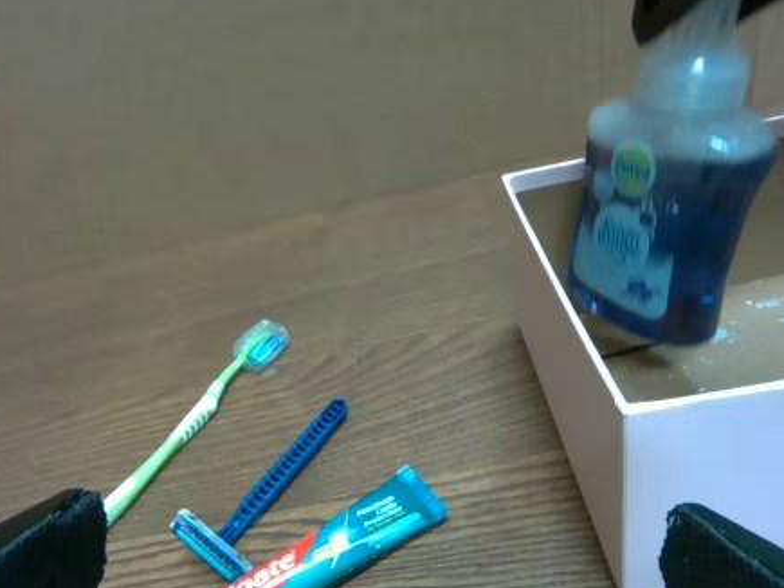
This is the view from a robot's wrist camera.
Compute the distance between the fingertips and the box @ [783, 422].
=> 0.141 m, roughly.
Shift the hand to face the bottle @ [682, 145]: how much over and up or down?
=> Move the gripper 0.115 m right and 0.033 m up.
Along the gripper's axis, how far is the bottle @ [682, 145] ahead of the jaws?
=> 0.159 m.
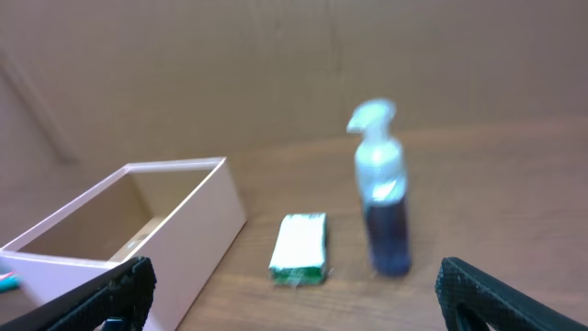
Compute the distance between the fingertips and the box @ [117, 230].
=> 0.438 m, roughly.
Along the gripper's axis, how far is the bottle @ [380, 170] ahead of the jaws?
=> 0.152 m.
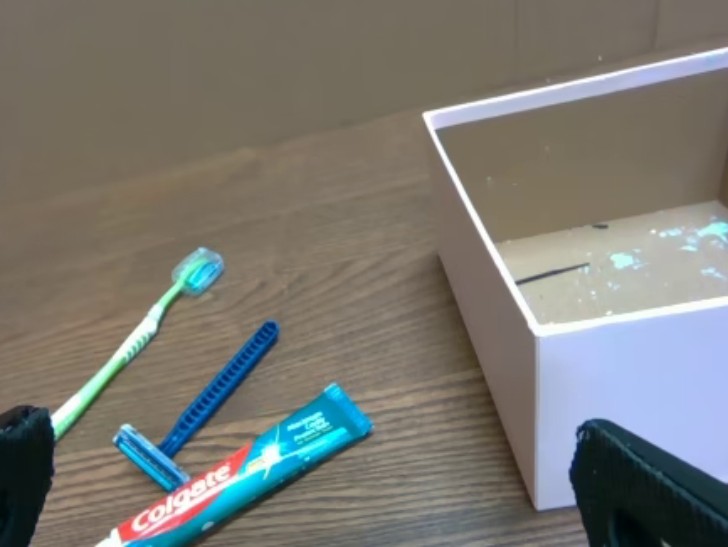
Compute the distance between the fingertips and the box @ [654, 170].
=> 0.338 m, roughly.
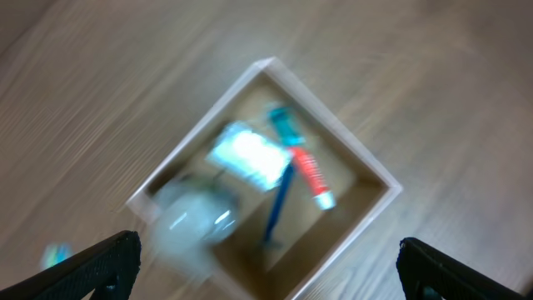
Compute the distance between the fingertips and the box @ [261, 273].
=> 0.294 m, roughly.
